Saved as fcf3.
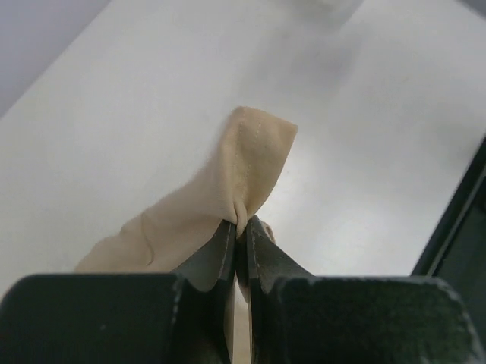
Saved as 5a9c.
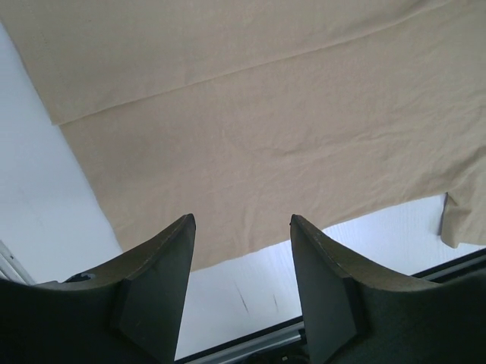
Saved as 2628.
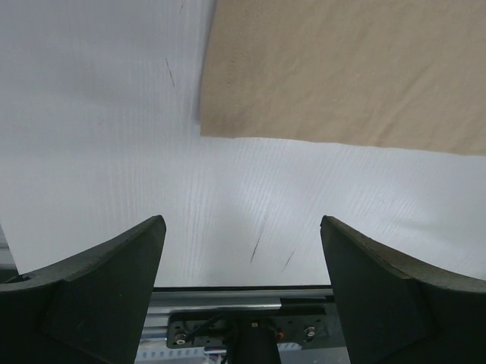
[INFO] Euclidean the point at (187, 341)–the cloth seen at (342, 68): 13.8 inches
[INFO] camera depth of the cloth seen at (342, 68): 7.3 inches
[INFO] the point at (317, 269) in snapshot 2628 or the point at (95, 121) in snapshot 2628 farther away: the point at (317, 269) in snapshot 2628
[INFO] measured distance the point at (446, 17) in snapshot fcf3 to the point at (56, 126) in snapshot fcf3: 29.5 inches
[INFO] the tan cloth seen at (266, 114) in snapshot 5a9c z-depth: 11.6 inches
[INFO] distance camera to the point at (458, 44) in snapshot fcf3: 22.6 inches
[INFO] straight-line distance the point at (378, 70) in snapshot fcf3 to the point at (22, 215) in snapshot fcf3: 25.6 inches
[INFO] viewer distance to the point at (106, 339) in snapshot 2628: 3.5 inches
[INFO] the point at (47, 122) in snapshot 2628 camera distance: 7.0 inches
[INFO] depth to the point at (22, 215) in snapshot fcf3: 17.8 inches
